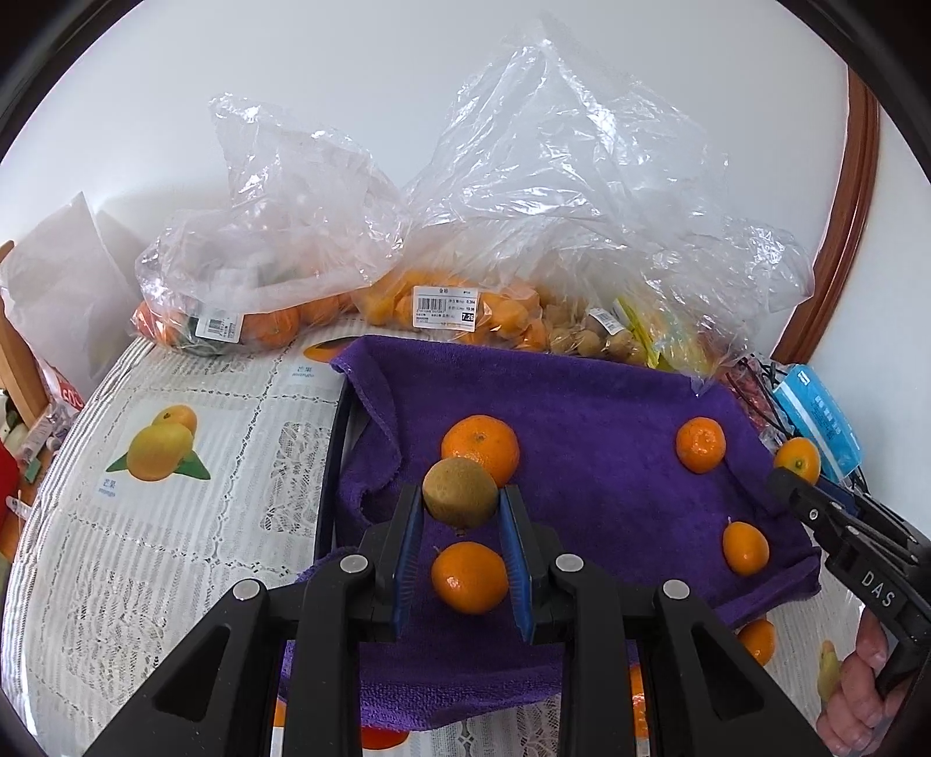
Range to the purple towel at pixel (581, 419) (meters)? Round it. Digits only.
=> 0.26
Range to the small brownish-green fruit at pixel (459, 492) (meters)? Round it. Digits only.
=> 0.11
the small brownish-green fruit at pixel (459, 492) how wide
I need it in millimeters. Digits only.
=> 26
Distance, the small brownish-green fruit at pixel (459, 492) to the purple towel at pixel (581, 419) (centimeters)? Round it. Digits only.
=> 18
